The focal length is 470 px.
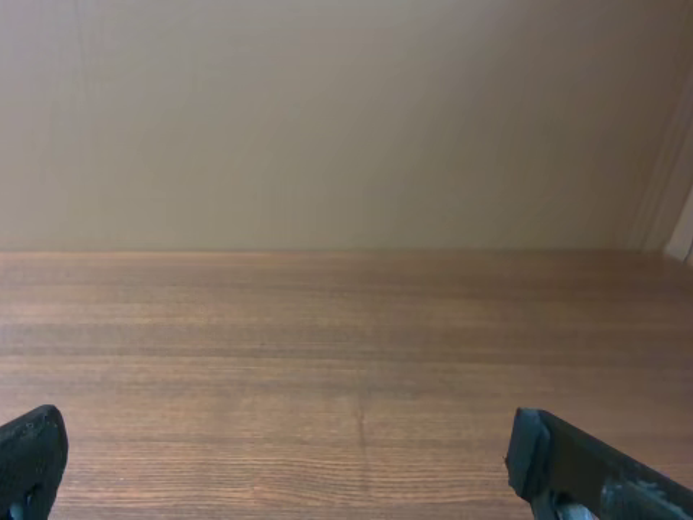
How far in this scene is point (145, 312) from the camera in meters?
0.46

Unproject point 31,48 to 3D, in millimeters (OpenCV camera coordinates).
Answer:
(-350, -236, 482)

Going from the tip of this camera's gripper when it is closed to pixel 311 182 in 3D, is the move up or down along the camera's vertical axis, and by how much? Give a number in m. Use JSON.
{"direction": "up", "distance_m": 0.132}

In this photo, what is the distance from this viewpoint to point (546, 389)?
0.40m

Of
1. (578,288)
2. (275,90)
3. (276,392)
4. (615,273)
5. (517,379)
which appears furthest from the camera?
(615,273)

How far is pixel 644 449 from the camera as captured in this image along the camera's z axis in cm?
35.2

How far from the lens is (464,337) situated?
0.47 m

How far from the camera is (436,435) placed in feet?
1.14

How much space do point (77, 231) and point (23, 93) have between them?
0.17 meters

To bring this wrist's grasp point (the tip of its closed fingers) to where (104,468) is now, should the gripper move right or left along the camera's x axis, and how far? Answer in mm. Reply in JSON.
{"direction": "left", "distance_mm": 149}

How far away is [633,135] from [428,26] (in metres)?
0.30

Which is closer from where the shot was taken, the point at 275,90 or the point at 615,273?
the point at 275,90

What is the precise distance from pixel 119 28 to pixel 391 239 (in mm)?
412

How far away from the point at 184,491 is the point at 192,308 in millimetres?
224

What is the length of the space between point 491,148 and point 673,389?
0.32 m

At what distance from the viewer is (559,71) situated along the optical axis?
0.57m

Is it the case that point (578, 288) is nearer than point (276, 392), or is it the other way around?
point (276, 392)

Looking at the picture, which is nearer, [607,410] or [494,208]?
[607,410]

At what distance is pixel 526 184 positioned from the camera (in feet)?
2.06

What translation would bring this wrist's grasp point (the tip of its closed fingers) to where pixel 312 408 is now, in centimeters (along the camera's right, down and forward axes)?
(-1.6, 8.0, 26.7)

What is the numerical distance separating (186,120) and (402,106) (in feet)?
0.84

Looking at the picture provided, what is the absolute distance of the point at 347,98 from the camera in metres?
0.55

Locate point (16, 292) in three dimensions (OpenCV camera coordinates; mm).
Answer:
(-367, 36, 482)

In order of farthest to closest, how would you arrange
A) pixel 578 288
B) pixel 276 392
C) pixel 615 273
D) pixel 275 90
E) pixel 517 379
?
pixel 615 273 → pixel 578 288 → pixel 275 90 → pixel 517 379 → pixel 276 392

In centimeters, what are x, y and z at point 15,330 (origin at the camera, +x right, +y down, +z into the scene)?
(-32.3, 6.9, 42.2)

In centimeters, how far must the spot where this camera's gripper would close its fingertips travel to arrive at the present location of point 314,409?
28.0

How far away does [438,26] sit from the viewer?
0.53 meters
